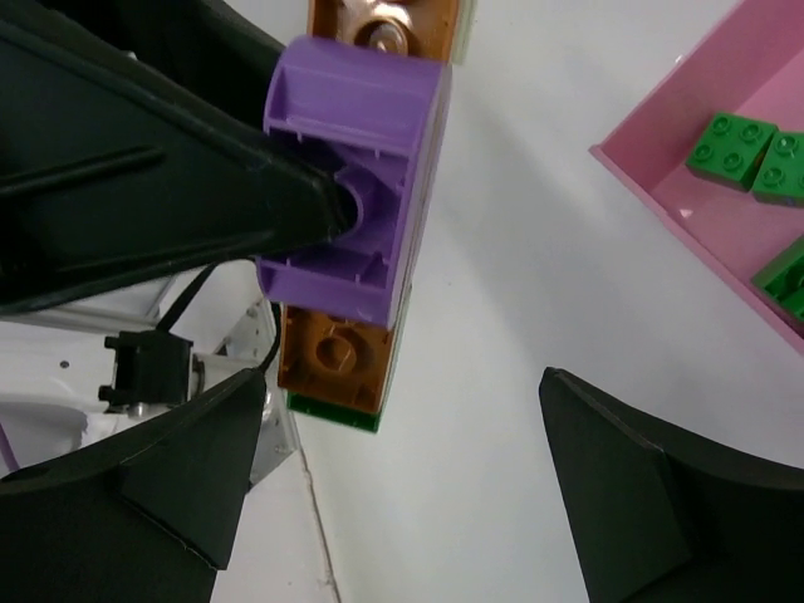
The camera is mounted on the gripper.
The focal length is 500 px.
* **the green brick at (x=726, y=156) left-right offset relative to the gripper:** 17.2 centimeters right
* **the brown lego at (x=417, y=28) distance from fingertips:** 9.3 centimeters
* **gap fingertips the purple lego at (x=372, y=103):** 8.1 centimeters
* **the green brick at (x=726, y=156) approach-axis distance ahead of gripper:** 14.8 centimeters
